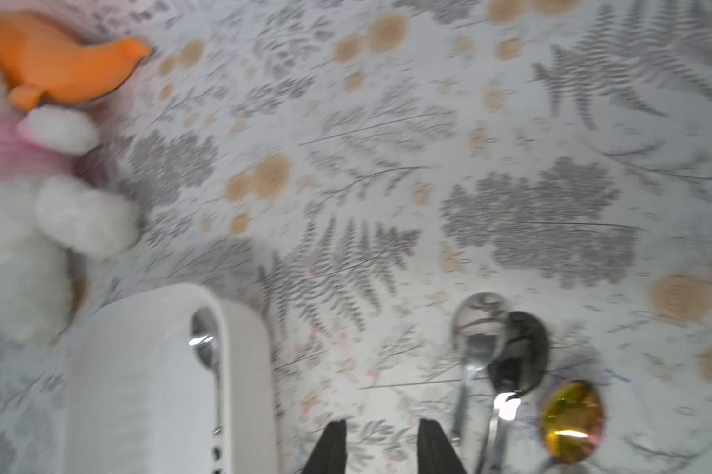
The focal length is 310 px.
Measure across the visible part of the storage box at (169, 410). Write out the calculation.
Real span ≈ 16.8 cm
Opposite edges: (64, 410), (274, 410)
Span in the image = 274 − 64 = 210 px
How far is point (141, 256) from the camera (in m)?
0.347
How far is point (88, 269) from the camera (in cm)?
37.2
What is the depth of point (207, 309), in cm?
27.4
